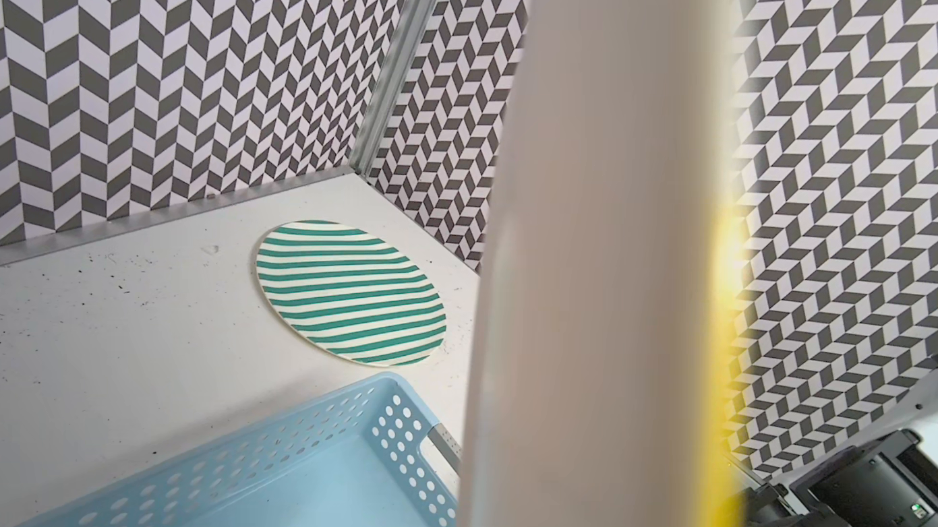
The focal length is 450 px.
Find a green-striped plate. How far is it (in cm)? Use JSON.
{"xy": [343, 286], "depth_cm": 61.1}
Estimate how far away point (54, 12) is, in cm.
34.2
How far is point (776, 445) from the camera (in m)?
0.718
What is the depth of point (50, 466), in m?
0.325
